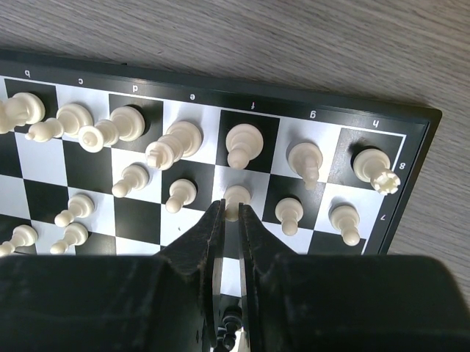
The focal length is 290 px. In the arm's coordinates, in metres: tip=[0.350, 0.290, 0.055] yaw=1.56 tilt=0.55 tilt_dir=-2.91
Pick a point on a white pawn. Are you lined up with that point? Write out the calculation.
White pawn: at (81, 204)
Spot straight below the gripper: (231, 207)
Error right in the image ≈ -0.097 m
Error up in the image ≈ -0.011 m
Image right, in the arm's axes = (cos(yaw), sin(yaw)) = (cos(1.56), sin(1.56)) = (0.011, 1.000)
Image up, in the arm's axes = (-sin(yaw), cos(yaw)) = (-1.000, 0.011)
Move = error right × image right + error up × image up = -0.097 × (0.011, 1.000) + (-0.011) × (-1.000, 0.011) = (0.010, -0.097) m
Goal = tip + move = (0.350, 0.290) + (0.010, -0.097) = (0.360, 0.193) m
Distance to move = √(0.010² + (-0.097)²) = 0.098 m
Lined up (within 0.02 m)? 0.098 ≥ 0.02, so no
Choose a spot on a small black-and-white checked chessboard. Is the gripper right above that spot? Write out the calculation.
Small black-and-white checked chessboard: at (41, 174)
Spot straight below the gripper: (231, 207)
Error right in the image ≈ -0.125 m
Error up in the image ≈ 0.007 m
Image right, in the arm's axes = (cos(yaw), sin(yaw)) = (cos(1.56), sin(1.56)) = (0.011, 1.000)
Image up, in the arm's axes = (-sin(yaw), cos(yaw)) = (-1.000, 0.011)
Move = error right × image right + error up × image up = -0.125 × (0.011, 1.000) + 0.007 × (-1.000, 0.011) = (-0.008, -0.125) m
Goal = tip + move = (0.350, 0.290) + (-0.008, -0.125) = (0.342, 0.165) m
Distance to move = √((-0.008)² + (-0.125)²) = 0.125 m
Lined up (within 0.02 m)? 0.125 ≥ 0.02, so no
